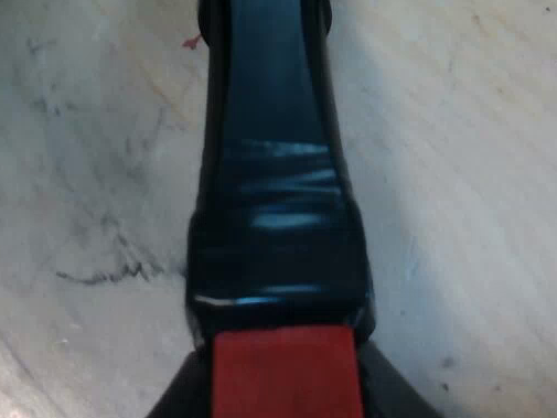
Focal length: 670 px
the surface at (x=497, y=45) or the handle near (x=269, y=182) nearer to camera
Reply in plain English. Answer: Checking the surface at (x=497, y=45) against the handle near (x=269, y=182), the one with less depth is the handle near (x=269, y=182).
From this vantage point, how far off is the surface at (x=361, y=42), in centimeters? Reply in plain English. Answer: The estimated depth of the surface at (x=361, y=42) from the camera is 17.3 centimeters.
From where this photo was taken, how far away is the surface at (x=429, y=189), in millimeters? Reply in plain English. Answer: The surface at (x=429, y=189) has a depth from the camera of 159 millimeters.
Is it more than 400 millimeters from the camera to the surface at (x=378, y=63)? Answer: No.
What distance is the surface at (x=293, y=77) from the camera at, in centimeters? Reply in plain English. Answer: The z-distance from the camera to the surface at (x=293, y=77) is 11.0 centimeters.
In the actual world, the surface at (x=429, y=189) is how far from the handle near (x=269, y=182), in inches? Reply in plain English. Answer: Going straight from the surface at (x=429, y=189) to the handle near (x=269, y=182) covers 2.8 inches.
